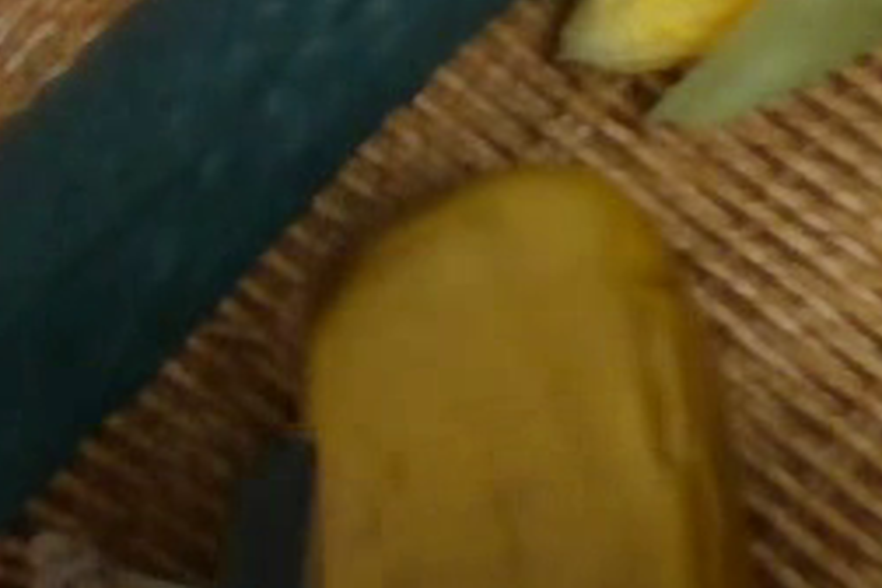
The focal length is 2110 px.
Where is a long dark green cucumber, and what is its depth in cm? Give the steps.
Position in the image: (43, 281)
Edges: (59, 77), (245, 267)
Span in pixels = √((245 − 59)² + (267 − 77)²) = 266 px
Real span ≈ 3.4 cm
Depth = focal length × real span / span in pixels = 2110 × 3.4 / 266 = 27.0 cm
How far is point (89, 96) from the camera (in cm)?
26.3
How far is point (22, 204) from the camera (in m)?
0.256
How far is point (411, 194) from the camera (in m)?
0.311
